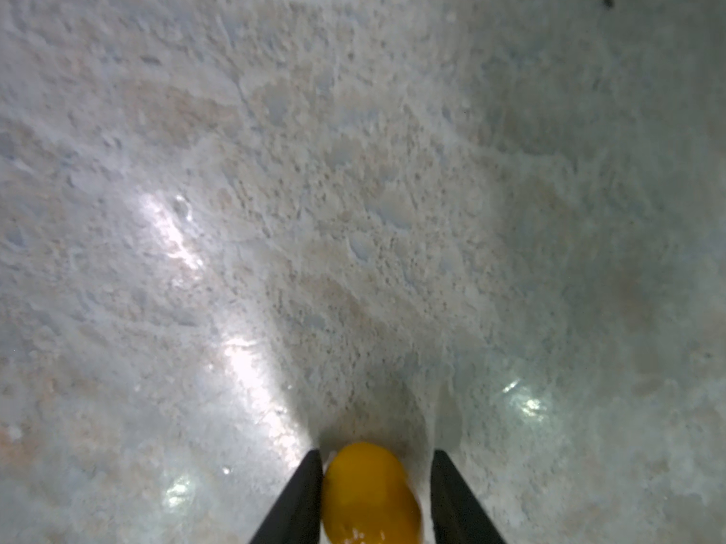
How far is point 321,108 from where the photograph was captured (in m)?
0.074

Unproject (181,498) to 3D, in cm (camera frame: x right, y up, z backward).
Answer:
(-5.6, -6.6, -10.0)

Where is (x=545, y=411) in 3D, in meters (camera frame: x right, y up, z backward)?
(0.057, -0.041, -0.097)

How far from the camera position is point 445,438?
0.098m

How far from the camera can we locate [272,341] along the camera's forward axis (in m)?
0.088

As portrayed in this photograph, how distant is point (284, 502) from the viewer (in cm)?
7.2

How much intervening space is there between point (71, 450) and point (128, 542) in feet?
0.117

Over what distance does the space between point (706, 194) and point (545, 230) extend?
1.72 inches

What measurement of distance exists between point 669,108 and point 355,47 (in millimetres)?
76

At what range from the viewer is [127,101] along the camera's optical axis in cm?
7.2

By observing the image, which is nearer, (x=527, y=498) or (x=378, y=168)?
(x=378, y=168)

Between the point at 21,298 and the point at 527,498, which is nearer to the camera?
the point at 21,298

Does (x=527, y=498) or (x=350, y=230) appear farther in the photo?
(x=527, y=498)

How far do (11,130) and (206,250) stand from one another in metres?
0.044

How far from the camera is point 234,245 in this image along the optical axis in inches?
3.18

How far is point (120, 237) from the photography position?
7.9cm

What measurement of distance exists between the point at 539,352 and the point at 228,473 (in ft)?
0.326

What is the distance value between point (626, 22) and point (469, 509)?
0.349 ft

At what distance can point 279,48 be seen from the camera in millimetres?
70

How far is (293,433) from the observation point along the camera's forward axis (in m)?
0.095

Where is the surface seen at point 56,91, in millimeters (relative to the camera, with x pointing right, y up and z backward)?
(-64, 35, -71)
